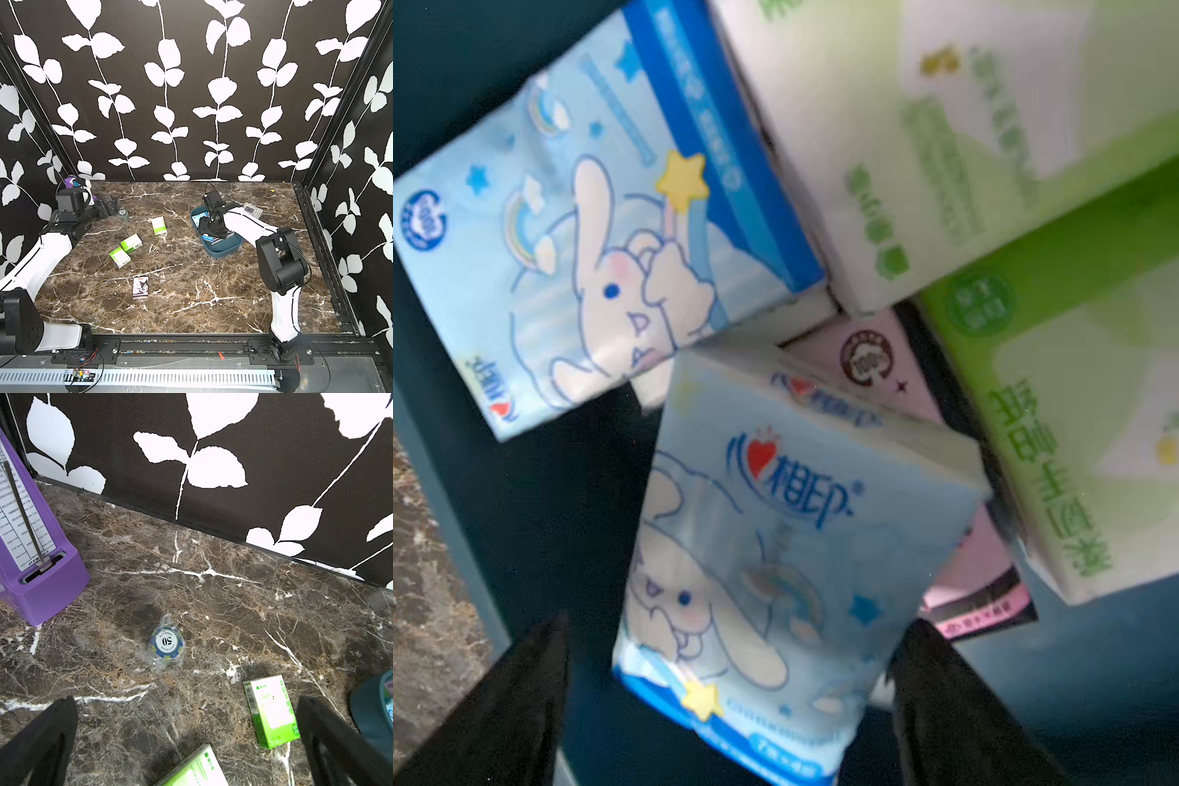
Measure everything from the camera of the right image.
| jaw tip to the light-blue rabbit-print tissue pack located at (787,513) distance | 3.0 cm |
